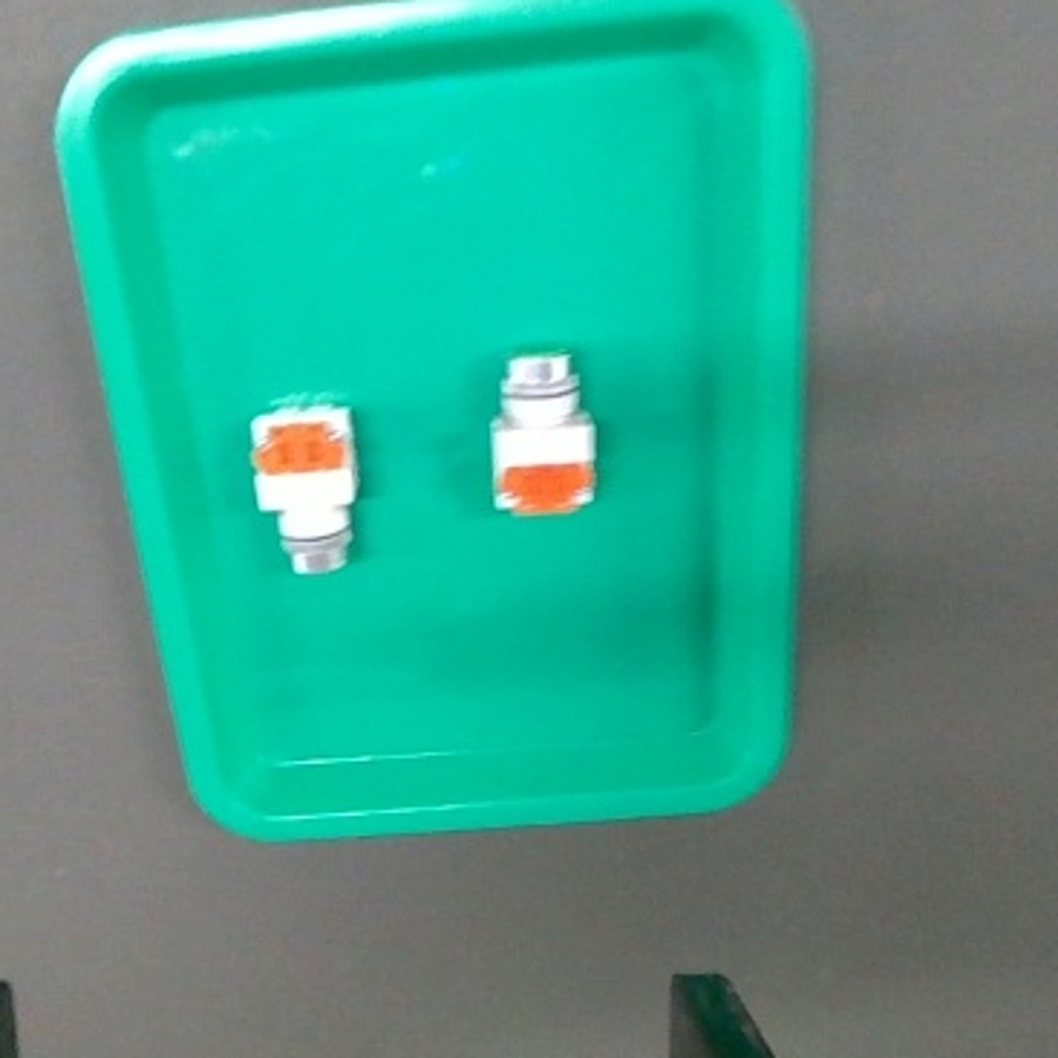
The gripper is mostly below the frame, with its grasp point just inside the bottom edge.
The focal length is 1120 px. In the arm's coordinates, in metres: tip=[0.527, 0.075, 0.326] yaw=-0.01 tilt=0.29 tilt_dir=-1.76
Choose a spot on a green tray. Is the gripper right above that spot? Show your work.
Green tray: pixel (341, 206)
Going straight down, the gripper lands at: (433, 486)
Offset right in the picture ≈ -0.033 m
Offset up in the picture ≈ 0.113 m
Picture right, in the arm's axes = (cos(yaw), sin(yaw)) = (cos(-0.01), sin(-0.01)) = (1.000, -0.010)
Picture up, in the arm's axes = (-sin(yaw), cos(yaw)) = (0.010, 1.000)
Move = offset right × picture right + offset up × picture up = -0.033 × (1.000, -0.010) + 0.113 × (0.010, 1.000) = (-0.032, 0.113) m
New position = tip + move = (0.527, 0.075) + (-0.032, 0.113) = (0.495, 0.188) m
Length of the move = √((-0.032)² + 0.113²) = 0.117 m
Lined up (within 0.02 m)? 0.117 ≥ 0.02, so no
